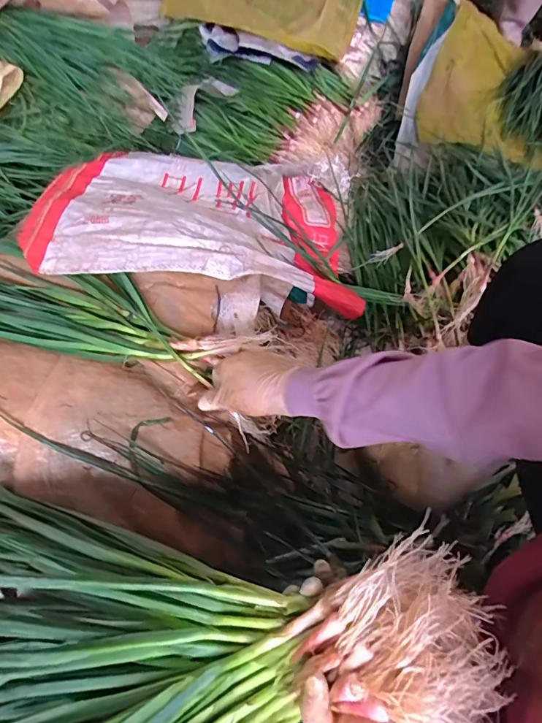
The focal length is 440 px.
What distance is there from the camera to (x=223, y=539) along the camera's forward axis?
56.8 cm

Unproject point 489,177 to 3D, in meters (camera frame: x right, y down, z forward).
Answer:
(0.461, -0.387, 0.921)

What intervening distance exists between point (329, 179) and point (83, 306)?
0.581 meters

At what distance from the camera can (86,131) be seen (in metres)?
1.092

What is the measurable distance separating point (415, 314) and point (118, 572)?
2.213 ft

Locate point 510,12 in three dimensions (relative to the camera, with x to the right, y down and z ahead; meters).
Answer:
(0.874, -1.273, 1.594)

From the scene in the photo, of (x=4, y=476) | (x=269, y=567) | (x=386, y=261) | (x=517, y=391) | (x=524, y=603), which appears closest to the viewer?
(x=517, y=391)

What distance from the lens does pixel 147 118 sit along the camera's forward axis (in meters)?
1.178

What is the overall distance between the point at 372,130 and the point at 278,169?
41.4 cm

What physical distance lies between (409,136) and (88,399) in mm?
1015

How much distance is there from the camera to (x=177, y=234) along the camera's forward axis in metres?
0.678

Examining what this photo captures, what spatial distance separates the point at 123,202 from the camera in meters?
0.772

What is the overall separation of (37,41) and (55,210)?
599mm

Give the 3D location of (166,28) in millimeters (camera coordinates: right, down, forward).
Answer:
(-299, -950, 1250)

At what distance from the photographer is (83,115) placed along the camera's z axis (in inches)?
42.02

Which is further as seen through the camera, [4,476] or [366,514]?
[366,514]

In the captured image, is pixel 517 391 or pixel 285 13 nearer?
pixel 517 391

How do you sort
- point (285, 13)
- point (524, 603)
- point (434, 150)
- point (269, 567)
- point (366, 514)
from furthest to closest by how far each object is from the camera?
point (285, 13) > point (434, 150) > point (366, 514) > point (269, 567) > point (524, 603)

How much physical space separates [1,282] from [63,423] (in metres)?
0.286

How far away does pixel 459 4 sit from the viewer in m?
1.264

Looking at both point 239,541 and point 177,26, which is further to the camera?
point 177,26

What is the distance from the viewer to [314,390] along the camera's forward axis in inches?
16.81

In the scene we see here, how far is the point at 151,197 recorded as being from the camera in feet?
2.638
